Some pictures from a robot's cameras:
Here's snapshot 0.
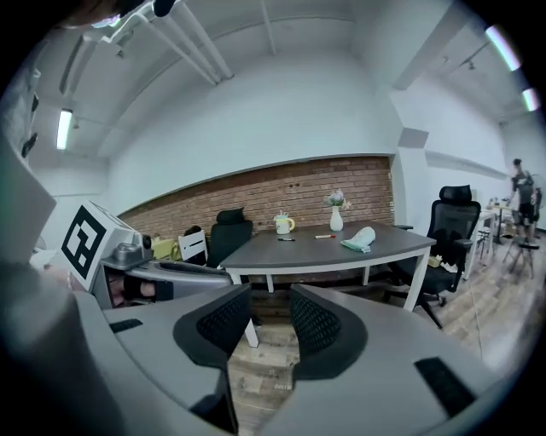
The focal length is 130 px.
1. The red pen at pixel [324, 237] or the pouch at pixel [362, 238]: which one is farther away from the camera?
red pen
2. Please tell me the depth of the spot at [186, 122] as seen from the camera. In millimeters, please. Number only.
1240
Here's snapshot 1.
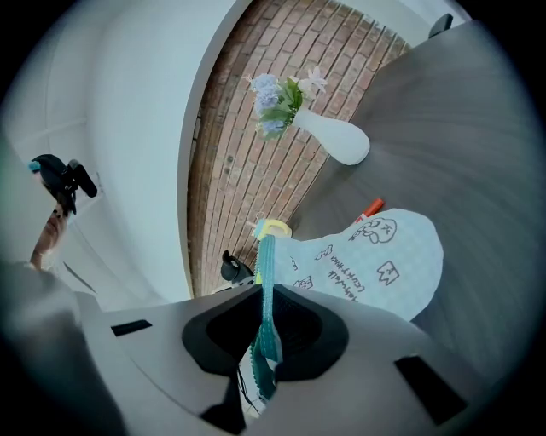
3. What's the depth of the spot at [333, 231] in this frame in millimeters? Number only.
290
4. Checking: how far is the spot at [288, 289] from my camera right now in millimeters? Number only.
95
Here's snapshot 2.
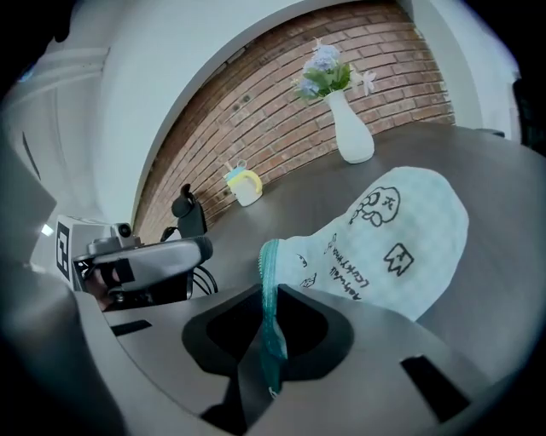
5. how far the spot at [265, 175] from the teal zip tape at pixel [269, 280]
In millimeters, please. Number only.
665
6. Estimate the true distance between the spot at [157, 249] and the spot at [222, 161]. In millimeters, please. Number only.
757
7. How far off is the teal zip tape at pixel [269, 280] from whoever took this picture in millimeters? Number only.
112
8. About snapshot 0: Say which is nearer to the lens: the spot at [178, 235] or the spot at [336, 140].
spot at [336, 140]
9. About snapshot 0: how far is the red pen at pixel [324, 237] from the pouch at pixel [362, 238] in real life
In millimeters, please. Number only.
285
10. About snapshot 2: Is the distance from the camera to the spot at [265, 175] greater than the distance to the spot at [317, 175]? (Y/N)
Y
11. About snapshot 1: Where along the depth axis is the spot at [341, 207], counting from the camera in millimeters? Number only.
298
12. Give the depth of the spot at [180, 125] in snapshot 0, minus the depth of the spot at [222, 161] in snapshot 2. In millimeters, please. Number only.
554
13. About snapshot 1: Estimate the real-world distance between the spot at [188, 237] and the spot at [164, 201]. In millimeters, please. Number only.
454
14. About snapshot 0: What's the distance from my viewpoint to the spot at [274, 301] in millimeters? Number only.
1277
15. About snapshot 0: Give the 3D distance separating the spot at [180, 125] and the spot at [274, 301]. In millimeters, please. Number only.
2467
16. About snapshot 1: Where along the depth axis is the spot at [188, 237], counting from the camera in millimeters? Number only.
1046
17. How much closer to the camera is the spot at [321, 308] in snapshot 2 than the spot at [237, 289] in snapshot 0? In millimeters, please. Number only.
34
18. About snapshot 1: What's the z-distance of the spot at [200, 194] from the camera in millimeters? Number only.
775
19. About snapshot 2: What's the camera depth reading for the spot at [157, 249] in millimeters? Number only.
80
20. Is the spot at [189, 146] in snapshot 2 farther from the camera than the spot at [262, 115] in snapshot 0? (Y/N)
N
